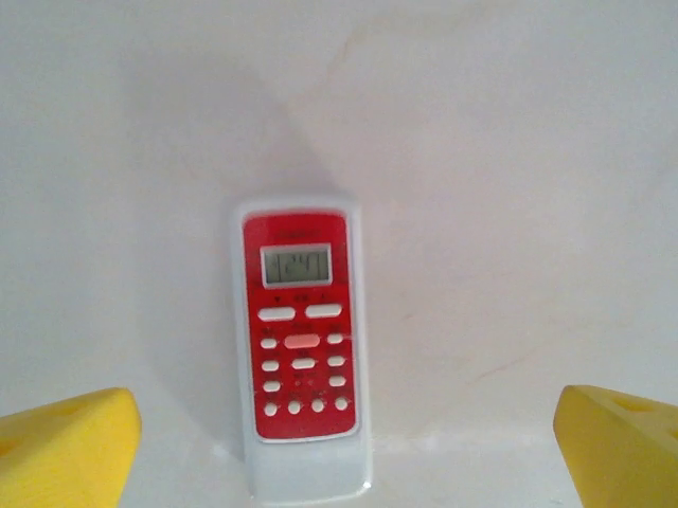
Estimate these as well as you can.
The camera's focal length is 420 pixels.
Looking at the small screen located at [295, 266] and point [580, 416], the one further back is the small screen located at [295, 266].
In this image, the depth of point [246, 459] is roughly 18.8 centimeters.
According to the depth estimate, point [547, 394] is 19.9 centimeters from the camera.
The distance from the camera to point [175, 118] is 17.5 centimeters.
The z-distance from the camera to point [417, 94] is 18.3 centimeters.
